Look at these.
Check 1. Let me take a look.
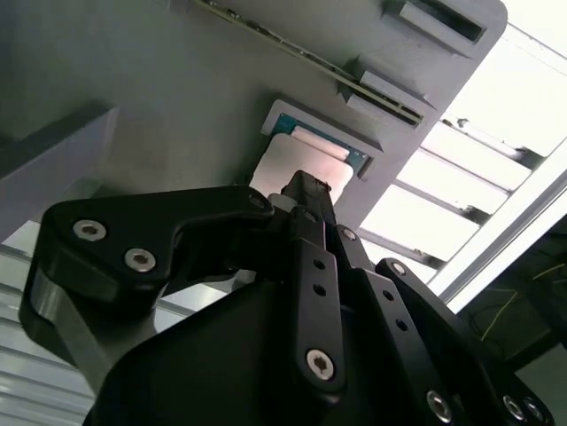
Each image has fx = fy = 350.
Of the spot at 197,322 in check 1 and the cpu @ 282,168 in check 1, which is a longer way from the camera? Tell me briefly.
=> I think the cpu @ 282,168 in check 1.
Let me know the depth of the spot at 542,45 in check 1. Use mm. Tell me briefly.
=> Roughly 154 mm from the viewpoint.
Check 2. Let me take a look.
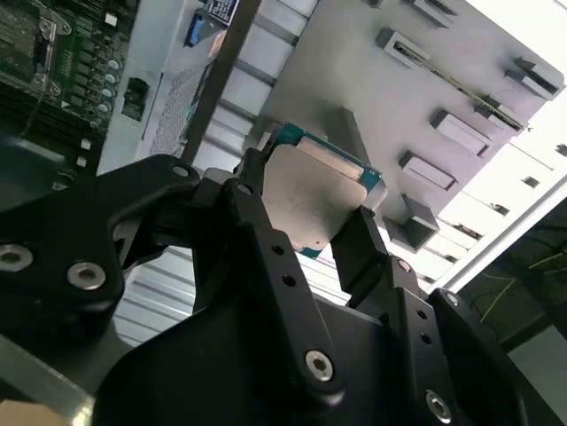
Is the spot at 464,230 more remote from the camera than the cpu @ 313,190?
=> Yes
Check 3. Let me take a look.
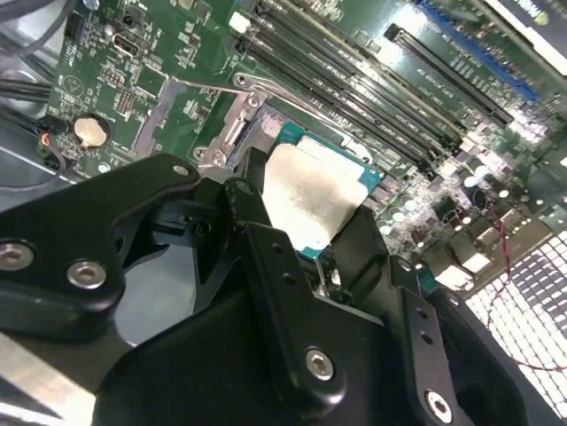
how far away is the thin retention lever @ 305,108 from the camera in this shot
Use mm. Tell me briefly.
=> That's 214 mm.
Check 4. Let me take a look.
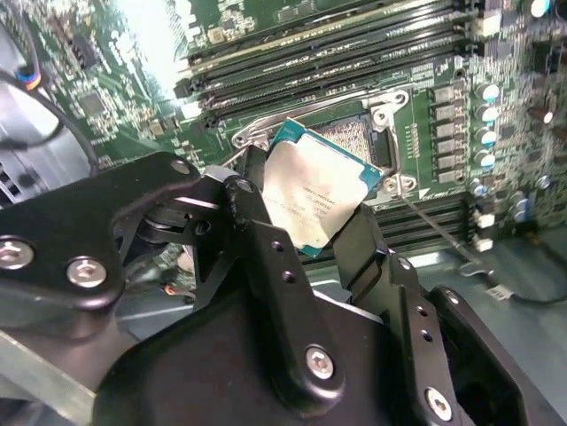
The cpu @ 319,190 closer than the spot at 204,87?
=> Yes
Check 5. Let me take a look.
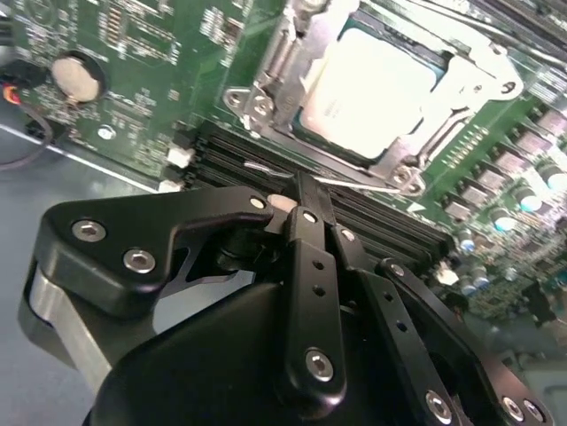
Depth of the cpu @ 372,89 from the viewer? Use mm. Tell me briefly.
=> 136 mm, roughly.
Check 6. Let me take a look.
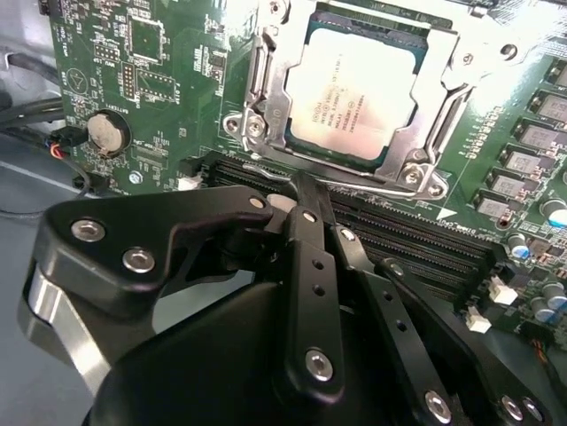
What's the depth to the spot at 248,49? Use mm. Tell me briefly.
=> About 144 mm.
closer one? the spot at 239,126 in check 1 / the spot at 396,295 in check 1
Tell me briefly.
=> I'd say the spot at 396,295 in check 1.
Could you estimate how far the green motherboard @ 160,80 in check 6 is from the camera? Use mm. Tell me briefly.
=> I'd estimate 163 mm.
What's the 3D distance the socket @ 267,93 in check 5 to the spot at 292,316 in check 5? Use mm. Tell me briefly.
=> ~102 mm
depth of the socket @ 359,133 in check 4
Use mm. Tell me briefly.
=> 203 mm or so.
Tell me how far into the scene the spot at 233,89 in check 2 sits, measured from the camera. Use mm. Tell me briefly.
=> About 323 mm from the camera.
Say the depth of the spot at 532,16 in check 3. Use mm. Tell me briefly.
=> 124 mm or so.
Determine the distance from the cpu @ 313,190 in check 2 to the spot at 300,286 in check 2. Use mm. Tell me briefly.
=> roughly 69 mm
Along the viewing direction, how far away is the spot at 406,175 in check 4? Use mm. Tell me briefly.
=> It's 221 mm away.
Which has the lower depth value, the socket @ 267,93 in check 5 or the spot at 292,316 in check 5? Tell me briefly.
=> The spot at 292,316 in check 5 is closer.
